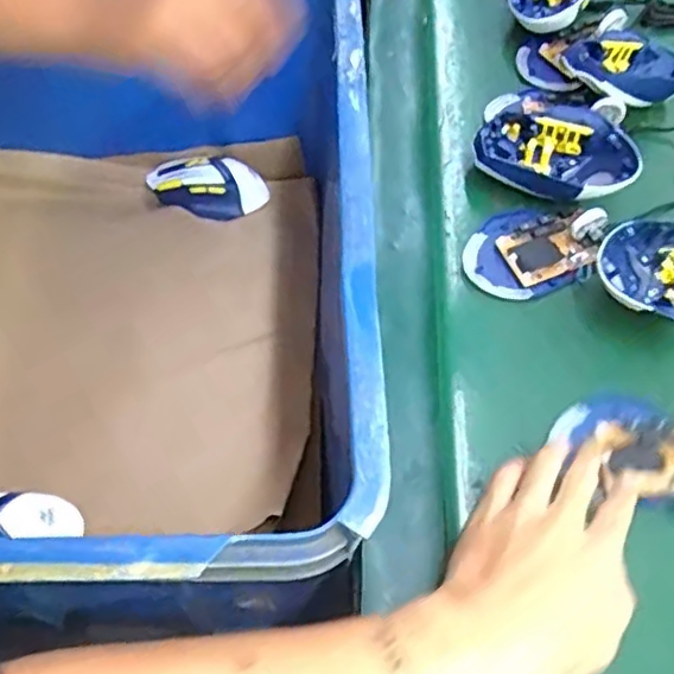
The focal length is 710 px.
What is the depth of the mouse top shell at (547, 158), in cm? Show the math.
Opposite edges: (473, 142), (642, 163)
True size ≈ 13.2 cm
Size in the image = sqrt((642 - 473)^2 + (163 - 142)^2) = 170 px
Distance = focal length * true size / size in the image = 710 * 13.2 / 170 = 55.1 cm
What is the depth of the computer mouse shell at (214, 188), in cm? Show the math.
Opposite edges: (147, 187), (268, 187)
True size ≈ 12.4 cm
Size in the image = 268 - 147 = 121 px
Distance = focal length * true size / size in the image = 710 * 12.4 / 121 = 72.8 cm
